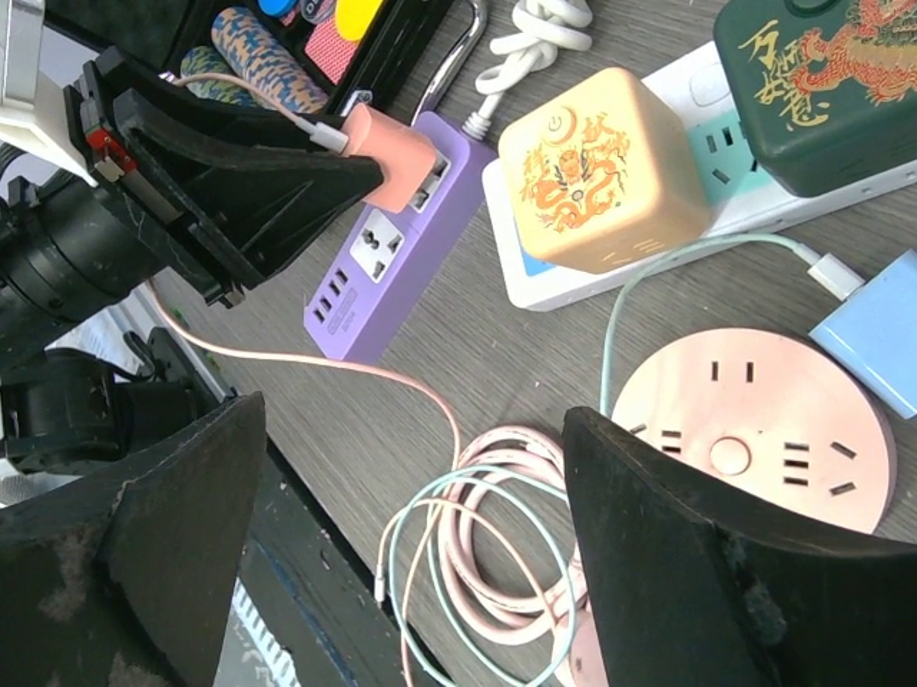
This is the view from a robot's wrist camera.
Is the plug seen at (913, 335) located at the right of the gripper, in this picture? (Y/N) Y
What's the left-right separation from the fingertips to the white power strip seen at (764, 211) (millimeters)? 132 millimeters to the right
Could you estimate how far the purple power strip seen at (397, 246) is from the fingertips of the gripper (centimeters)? Approx. 22.2 centimeters
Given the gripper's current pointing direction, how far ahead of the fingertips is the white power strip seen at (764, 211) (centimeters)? Approx. 10.7 centimeters
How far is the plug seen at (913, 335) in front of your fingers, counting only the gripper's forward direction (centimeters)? Approx. 5.1 centimeters
